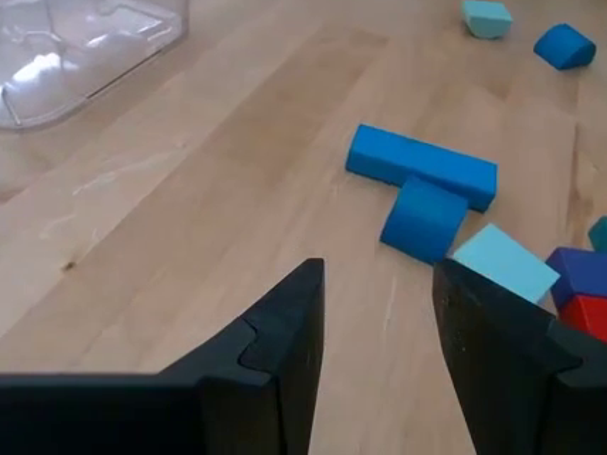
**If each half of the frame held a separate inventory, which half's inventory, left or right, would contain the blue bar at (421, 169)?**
Right.

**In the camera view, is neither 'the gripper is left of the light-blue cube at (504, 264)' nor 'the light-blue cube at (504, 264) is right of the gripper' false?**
Yes.

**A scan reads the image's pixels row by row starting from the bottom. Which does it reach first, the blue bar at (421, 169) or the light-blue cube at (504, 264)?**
The light-blue cube.

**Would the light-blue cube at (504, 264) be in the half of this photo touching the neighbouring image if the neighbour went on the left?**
No.

